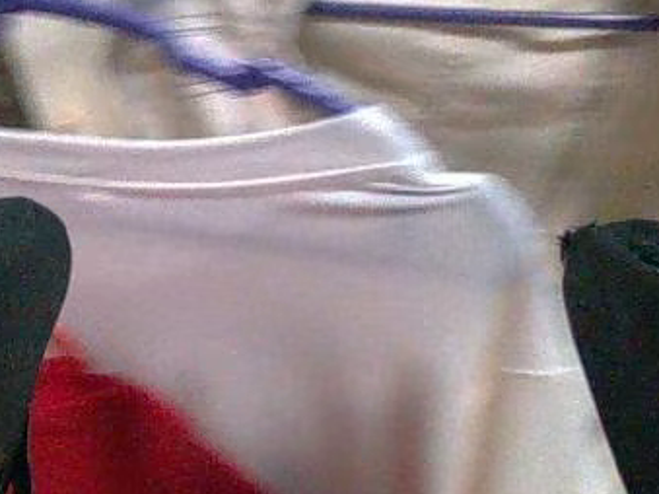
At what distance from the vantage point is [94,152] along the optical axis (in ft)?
0.831

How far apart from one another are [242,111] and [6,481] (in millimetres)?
297

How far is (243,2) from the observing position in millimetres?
346

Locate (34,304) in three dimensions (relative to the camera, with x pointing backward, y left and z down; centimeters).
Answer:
(-8.8, 3.4, 0.7)

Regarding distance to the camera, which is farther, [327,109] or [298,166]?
[327,109]

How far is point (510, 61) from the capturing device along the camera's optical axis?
0.387 meters

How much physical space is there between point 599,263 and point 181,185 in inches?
7.21

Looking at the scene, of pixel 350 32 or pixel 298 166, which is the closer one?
pixel 298 166

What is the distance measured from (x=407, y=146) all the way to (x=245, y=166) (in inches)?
2.02

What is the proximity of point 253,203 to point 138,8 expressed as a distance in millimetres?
158

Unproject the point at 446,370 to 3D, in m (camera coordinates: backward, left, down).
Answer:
(-0.292, -0.041, 0.043)

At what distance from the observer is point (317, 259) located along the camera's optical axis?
276 mm

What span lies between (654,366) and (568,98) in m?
0.331

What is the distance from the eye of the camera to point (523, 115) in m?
0.408

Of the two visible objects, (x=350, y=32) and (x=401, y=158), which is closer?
(x=401, y=158)

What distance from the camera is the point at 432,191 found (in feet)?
0.832

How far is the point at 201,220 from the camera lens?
27.4cm

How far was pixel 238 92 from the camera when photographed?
1.186 ft

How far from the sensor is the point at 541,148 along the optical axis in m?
0.421

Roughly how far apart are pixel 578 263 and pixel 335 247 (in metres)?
0.170

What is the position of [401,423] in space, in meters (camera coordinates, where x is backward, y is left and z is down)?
(-0.307, -0.026, 0.065)
